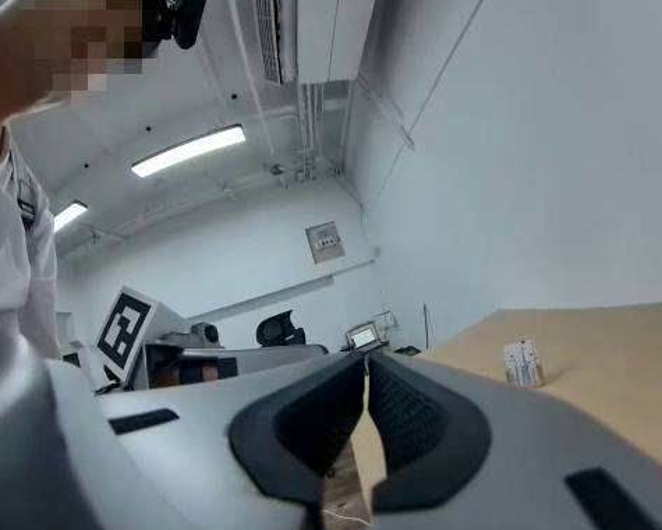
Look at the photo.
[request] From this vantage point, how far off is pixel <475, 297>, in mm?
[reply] 1195 millimeters or so.
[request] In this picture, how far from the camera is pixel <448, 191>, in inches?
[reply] Its depth is about 45.0 inches.
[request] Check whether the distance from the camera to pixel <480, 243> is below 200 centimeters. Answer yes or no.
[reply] Yes.
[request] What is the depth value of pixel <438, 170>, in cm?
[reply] 116.0 centimeters.
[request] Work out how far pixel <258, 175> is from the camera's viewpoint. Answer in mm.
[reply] About 2727 millimeters.
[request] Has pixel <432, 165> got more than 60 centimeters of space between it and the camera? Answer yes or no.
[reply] Yes.
